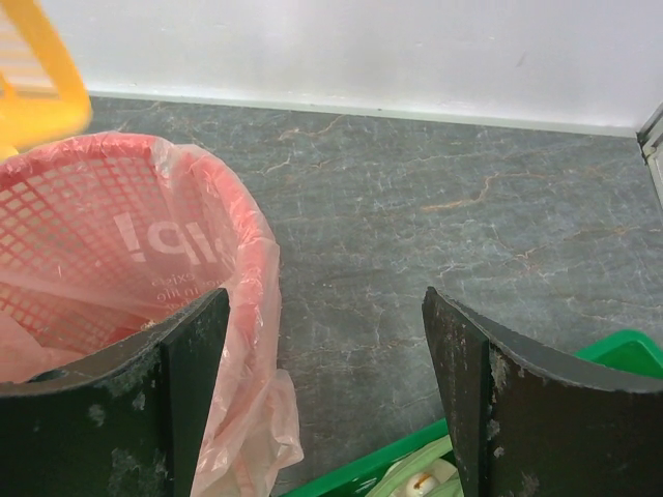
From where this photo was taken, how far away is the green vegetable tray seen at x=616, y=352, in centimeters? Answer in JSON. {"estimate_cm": 36.7}
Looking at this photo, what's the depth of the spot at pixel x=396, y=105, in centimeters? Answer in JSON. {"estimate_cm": 62.3}
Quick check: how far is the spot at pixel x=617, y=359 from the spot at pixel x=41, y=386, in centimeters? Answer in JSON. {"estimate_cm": 45.1}
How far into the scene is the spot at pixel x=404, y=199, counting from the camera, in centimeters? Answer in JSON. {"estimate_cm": 52.8}
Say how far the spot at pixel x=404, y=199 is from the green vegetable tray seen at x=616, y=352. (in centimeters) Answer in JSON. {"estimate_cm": 28.1}
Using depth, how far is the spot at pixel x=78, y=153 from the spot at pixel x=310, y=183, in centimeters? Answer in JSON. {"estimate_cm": 30.1}
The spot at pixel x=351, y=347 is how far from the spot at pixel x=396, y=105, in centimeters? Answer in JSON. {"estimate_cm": 38.8}
